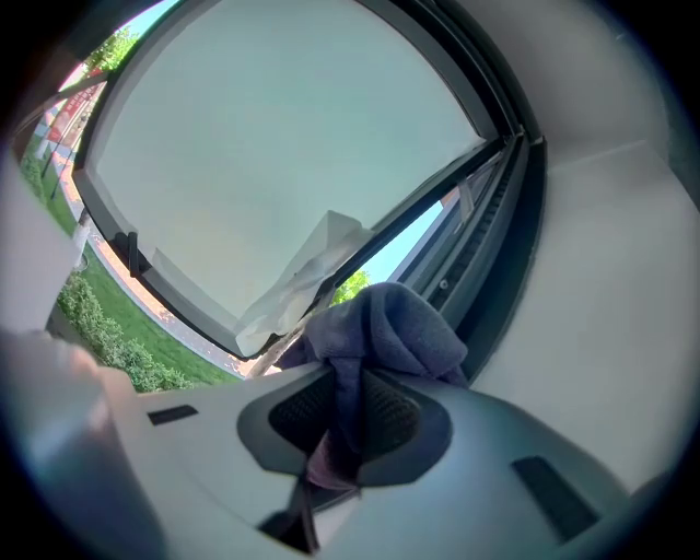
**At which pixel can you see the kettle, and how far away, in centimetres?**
not in this picture

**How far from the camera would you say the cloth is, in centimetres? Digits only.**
9.3

